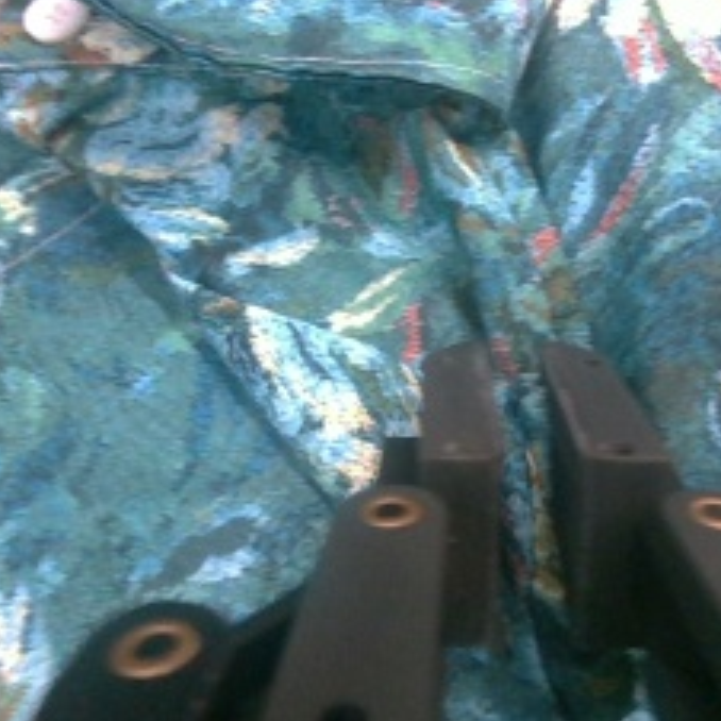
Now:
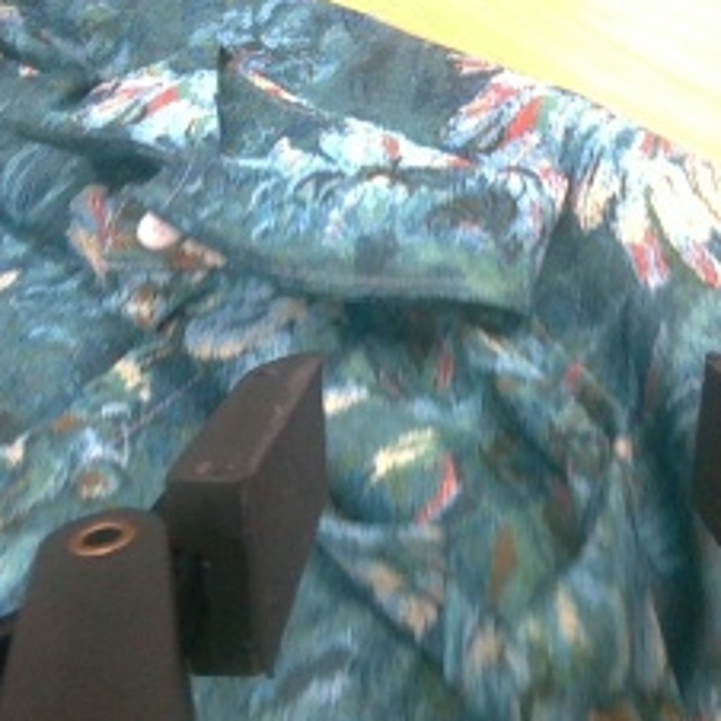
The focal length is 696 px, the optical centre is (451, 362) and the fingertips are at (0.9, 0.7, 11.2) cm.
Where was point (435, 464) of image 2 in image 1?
[399, 318]
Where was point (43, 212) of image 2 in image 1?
out of view
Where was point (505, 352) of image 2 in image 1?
[476, 175]
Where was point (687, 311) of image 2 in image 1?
[685, 114]
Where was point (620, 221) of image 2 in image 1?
[611, 13]
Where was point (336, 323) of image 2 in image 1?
[275, 138]
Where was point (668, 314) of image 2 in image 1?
[661, 116]
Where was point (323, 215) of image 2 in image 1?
out of view
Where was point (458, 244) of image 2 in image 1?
[420, 22]
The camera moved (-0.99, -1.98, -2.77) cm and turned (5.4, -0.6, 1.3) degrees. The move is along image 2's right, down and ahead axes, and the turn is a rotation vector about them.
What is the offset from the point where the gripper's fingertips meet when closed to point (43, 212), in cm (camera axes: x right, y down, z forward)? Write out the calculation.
Same point in image 1: out of view, so can't triangulate
Depth by eye ~ 20.4 cm
Right of the camera ~ -12.1 cm
Down from the camera ~ -4.5 cm
From the fingertips = (right, down, depth) - fingertips = (-12.1, -4.5, 20.4) - (0.9, 0.7, 11.2) = (-13.0, -5.2, 9.2) cm
Between the fingers? no
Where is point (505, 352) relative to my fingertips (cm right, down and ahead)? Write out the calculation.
Same point in image 1: (476, 175)
Lens distortion: small
Without the rotation = (476, 175) rotated by (-5.4, 0.6, -1.3) degrees = (479, 243)
Disparity in y = 243 - 352 = -109 px
Pixels from centre = 243 - 362 = -119 px
Depth = (focal length * move down - pixels from centre * move ahead) / disparity = (696 * (-1.98) - (-119) * (-2.77)) / (-109) = (-1378.08 - 329.63) / (-109) = -1707.71 / (-109) = 15.7 cm
Right of the camera = (x - centre x) * depth / focal length = (505 - 451) * 15.7 / 696 = 1.2 cm
Down from the camera = (y - centre y) * depth / focal length = (352 - 362) * 15.7 / 696 = -0.2 cm
From the fingertips = (right, down, depth) - fingertips = (1.2, -0.2, 15.7) - (0.9, 0.7, 11.2) = (0.3, -0.9, 4.5) cm
Between the fingers? no
